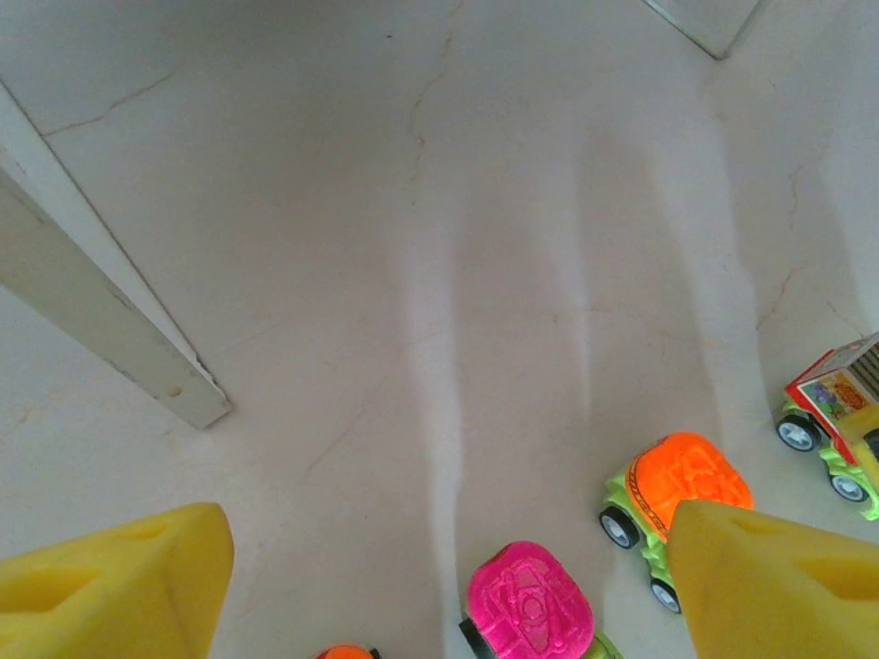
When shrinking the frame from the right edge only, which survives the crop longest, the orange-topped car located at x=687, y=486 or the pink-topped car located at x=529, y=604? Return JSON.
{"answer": "the pink-topped car"}
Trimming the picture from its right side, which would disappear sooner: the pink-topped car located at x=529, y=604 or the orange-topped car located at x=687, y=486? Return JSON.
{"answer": "the orange-topped car"}
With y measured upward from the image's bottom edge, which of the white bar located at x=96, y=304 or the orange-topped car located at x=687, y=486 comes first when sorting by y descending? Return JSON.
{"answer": "the white bar"}
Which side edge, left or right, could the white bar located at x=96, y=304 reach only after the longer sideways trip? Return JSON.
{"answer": "right"}
